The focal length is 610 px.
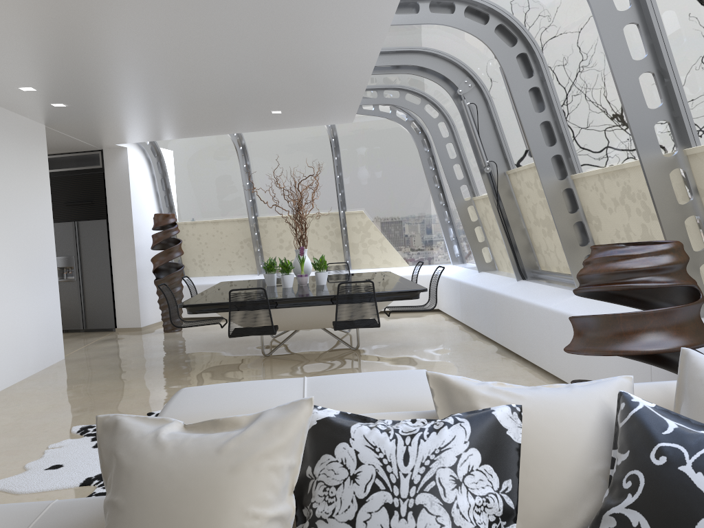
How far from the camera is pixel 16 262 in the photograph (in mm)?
6558

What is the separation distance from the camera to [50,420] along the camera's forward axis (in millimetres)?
4907

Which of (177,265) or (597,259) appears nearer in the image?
(597,259)

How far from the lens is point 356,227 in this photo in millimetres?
10271

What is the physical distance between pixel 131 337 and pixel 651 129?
7.71m

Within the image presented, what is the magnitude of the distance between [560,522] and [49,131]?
26.8 feet

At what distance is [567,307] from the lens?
4.96m

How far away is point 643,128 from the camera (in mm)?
3574

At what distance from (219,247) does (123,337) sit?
2439 mm

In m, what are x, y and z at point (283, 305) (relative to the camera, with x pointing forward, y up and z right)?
(6.06, -0.41, -0.68)

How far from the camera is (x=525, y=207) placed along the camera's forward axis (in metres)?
6.38

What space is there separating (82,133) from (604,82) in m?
6.69

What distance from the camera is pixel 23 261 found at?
6717 mm

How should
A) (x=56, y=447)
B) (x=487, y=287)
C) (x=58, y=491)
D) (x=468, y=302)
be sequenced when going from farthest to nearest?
(x=468, y=302) > (x=487, y=287) > (x=56, y=447) > (x=58, y=491)

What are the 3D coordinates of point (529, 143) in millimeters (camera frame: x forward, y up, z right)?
(5088, 1007, 1483)

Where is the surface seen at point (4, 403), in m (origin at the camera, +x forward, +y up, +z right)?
(5.53, -1.27, -3.15)

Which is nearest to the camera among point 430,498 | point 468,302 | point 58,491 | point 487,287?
point 430,498

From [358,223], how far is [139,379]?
16.4 feet

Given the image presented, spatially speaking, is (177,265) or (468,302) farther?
(177,265)

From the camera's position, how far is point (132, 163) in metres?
9.68

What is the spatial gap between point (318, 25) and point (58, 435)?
3.58 m

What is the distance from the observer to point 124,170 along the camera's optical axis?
9.59m

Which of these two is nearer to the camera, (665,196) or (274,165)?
(665,196)
